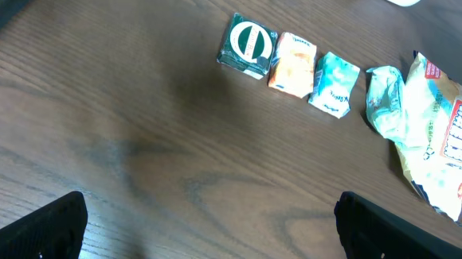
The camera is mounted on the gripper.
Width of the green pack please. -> 6.1 cm.
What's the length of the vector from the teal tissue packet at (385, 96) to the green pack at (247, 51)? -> 20.8 cm.
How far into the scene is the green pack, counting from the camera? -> 30.8 cm.
